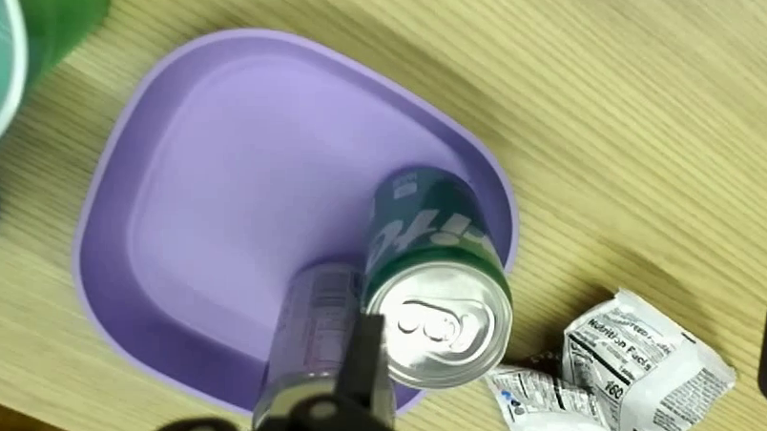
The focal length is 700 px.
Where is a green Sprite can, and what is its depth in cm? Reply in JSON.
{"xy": [435, 275], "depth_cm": 24.2}
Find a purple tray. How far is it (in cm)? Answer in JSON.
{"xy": [261, 134], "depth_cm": 32.2}
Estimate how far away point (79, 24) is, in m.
0.260
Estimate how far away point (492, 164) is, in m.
0.308
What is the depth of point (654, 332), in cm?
35.9
